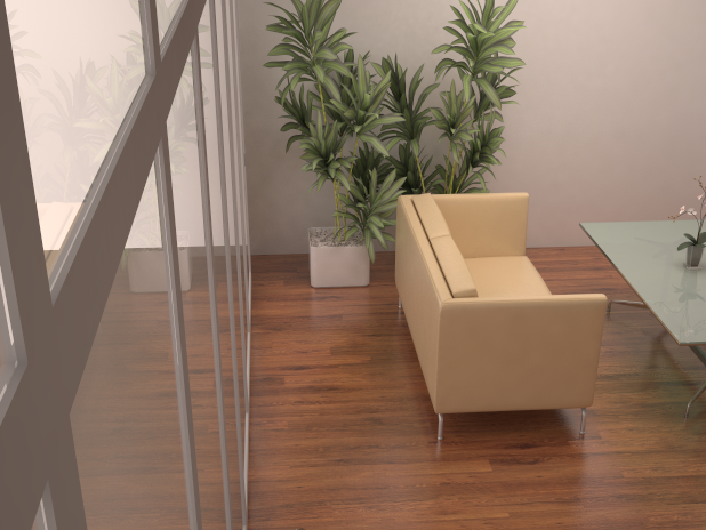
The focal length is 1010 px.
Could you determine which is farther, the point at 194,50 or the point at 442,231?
the point at 442,231

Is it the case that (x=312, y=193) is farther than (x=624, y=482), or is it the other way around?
(x=312, y=193)

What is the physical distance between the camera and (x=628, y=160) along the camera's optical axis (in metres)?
7.88

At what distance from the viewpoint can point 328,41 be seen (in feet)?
22.4

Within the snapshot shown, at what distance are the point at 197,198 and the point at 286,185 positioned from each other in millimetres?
5242

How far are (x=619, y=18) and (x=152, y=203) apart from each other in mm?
6524

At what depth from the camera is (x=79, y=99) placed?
1.02 meters

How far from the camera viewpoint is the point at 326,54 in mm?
6545

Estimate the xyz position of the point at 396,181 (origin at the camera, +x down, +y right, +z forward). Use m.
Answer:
(-0.56, 0.30, 7.03)

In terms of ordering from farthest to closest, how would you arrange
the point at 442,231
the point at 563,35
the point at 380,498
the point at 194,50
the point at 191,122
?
the point at 563,35
the point at 442,231
the point at 380,498
the point at 194,50
the point at 191,122

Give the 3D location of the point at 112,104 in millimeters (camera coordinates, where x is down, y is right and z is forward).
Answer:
(-188, -285, 1235)

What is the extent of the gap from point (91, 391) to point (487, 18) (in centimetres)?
603

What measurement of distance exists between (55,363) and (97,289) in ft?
0.72

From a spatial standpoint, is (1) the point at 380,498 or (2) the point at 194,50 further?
(1) the point at 380,498

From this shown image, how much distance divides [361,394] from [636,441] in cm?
156

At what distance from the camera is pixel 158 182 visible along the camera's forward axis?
5.51 feet

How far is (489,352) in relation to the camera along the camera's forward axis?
5.17m

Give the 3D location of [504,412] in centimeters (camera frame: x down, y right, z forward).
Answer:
(83, 85, 562)

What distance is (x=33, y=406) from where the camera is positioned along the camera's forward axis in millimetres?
726

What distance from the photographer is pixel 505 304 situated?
5087 mm

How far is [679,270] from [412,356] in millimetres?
1685

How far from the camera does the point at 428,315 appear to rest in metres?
5.40

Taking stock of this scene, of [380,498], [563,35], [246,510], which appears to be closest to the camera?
[246,510]
